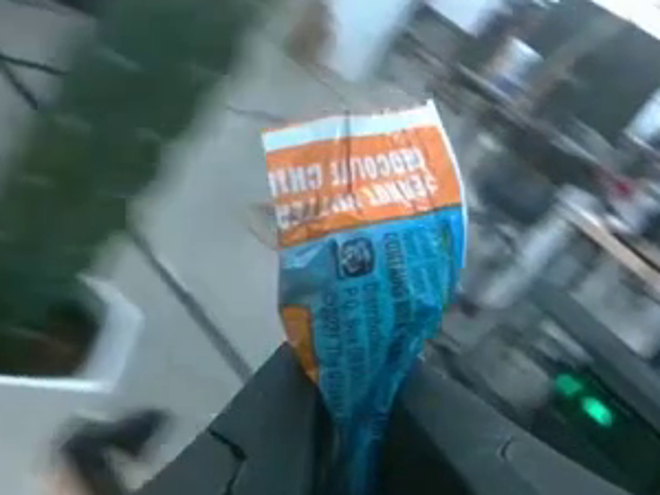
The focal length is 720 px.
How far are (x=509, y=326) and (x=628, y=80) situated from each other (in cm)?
127.5

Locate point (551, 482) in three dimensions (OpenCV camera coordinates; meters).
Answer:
(0.020, 0.021, 0.066)

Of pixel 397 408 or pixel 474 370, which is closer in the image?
pixel 397 408

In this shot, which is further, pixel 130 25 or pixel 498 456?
pixel 130 25

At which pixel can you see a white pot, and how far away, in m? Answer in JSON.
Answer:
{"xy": [14, 295], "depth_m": 0.321}

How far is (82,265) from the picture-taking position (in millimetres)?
324

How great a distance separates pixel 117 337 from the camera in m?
0.385

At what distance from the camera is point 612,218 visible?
350.5 cm

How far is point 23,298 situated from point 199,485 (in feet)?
0.953

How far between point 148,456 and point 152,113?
1.010 ft

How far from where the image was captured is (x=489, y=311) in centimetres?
352.3

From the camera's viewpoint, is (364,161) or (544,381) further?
(544,381)

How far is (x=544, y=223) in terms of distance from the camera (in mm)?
3594

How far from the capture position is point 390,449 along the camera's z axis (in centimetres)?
8.6

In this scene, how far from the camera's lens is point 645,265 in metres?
3.247

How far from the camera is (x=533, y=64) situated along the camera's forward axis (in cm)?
359.6

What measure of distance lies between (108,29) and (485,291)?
3.423 m

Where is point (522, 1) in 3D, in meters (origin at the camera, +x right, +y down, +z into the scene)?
(0.938, -1.216, 3.616)
